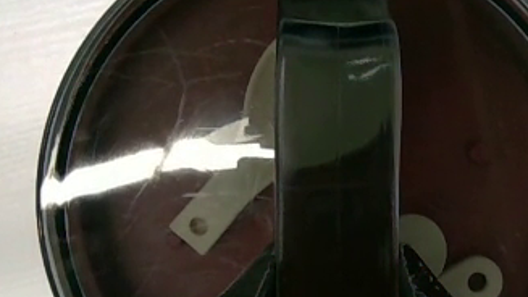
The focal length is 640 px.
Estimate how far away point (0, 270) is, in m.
0.327
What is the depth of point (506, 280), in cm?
17.5
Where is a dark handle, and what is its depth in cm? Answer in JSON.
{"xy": [338, 149], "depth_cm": 11.2}
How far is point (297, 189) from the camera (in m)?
0.111
